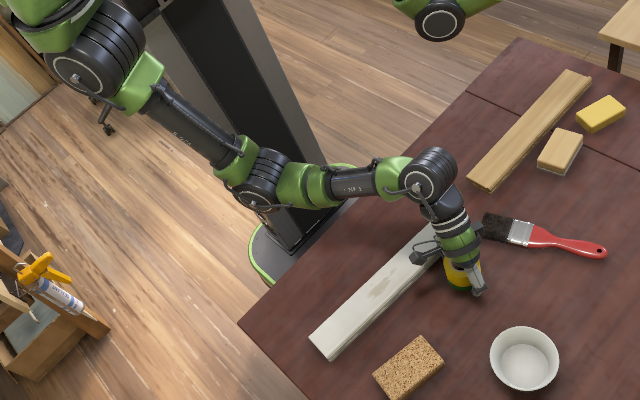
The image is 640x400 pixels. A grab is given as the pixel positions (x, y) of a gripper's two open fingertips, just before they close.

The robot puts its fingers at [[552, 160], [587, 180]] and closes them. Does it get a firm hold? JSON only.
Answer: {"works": false, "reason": "finger_hits_object"}

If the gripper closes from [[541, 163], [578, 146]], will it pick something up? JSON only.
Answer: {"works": false, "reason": "too_narrow"}

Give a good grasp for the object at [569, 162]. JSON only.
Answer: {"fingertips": [[542, 146], [578, 164]]}

